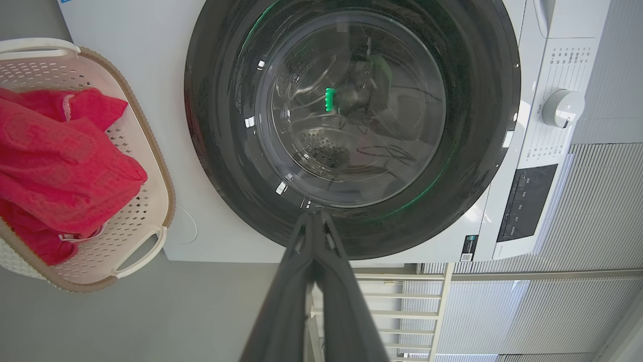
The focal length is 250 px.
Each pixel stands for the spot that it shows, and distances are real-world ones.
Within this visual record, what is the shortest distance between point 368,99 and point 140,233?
411mm

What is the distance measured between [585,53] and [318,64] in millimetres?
354

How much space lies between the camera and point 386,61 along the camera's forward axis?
1.089 ft

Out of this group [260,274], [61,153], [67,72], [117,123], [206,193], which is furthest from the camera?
[260,274]

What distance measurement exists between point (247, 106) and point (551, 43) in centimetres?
41.2

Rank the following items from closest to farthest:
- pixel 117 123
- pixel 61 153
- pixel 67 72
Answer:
pixel 61 153 < pixel 67 72 < pixel 117 123

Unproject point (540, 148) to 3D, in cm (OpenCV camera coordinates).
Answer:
(33.1, -4.0, 35.5)

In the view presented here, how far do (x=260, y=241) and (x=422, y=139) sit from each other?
0.347 meters

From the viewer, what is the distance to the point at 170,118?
386 millimetres

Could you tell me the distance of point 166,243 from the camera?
0.515 meters

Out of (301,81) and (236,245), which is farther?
(236,245)

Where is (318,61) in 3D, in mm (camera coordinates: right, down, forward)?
(-3, -163, 348)

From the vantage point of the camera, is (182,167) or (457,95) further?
(182,167)

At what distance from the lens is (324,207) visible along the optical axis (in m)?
0.410

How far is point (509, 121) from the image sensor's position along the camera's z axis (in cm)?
28.9

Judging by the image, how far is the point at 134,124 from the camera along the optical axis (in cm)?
36.2

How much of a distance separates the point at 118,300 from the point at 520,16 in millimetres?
769

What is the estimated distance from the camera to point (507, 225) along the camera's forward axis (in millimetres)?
419

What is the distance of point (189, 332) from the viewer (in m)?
0.615

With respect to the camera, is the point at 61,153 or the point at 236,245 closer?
the point at 61,153

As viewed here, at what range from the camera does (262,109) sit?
0.377 meters

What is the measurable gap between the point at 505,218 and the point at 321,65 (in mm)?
401

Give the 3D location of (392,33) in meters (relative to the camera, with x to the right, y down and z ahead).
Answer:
(0.093, -0.185, 0.314)
